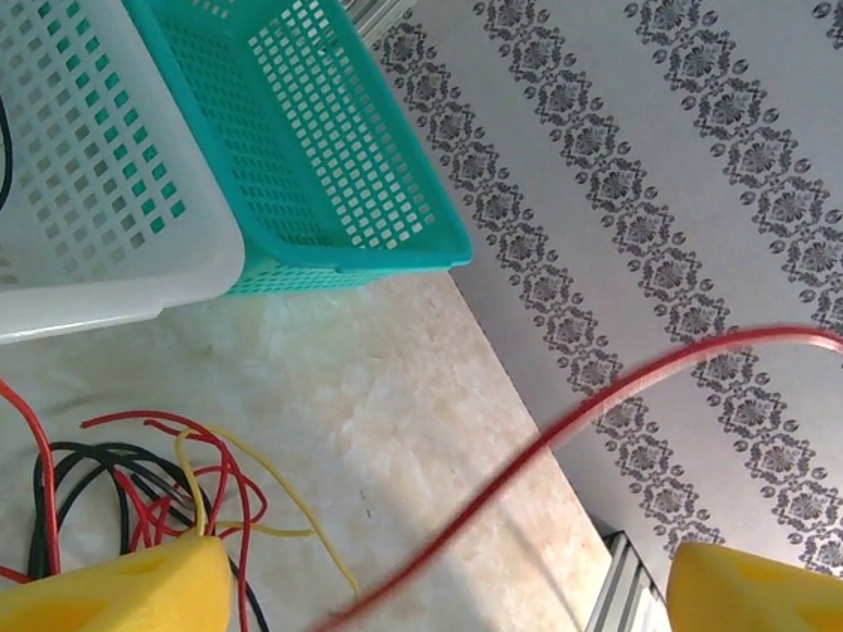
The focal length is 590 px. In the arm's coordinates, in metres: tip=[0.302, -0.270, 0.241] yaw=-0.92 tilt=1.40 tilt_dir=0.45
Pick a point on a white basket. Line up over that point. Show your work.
White basket: pixel (117, 230)
Spot straight below the gripper: below the picture
Error right in the picture ≈ -0.066 m
Error up in the picture ≈ 0.204 m
Picture right, in the arm's axes = (cos(yaw), sin(yaw)) = (cos(-0.92), sin(-0.92)) = (0.606, -0.796)
Picture up, in the arm's axes = (-sin(yaw), cos(yaw)) = (0.796, 0.606)
Move = error right · picture right + error up · picture up = -0.066 · (0.606, -0.796) + 0.204 · (0.796, 0.606) = (0.122, 0.176) m
New position = tip + move = (0.302, -0.270) + (0.122, 0.176) = (0.424, -0.094) m
Length of the move = √(0.122² + 0.176²) = 0.214 m
Lined up before moving (within 0.02 m)? 0.214 ≥ 0.02, so no
